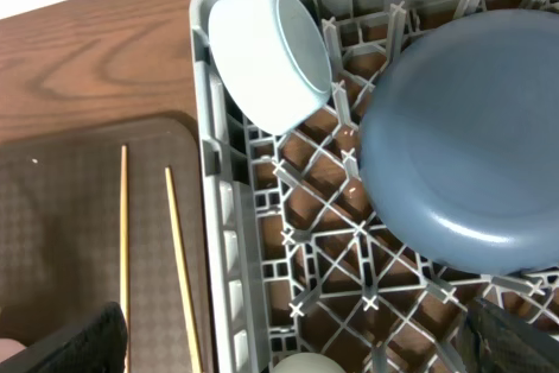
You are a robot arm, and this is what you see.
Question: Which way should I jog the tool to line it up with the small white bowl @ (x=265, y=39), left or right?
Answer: Left

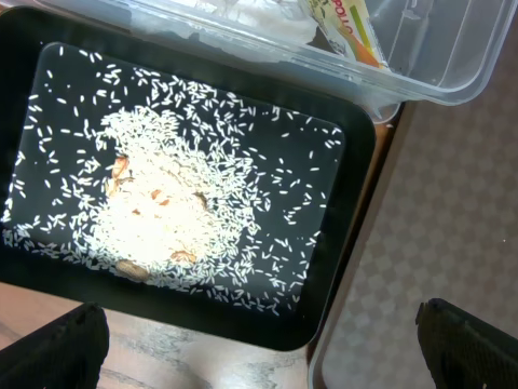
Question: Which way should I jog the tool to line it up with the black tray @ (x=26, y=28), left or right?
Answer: Left

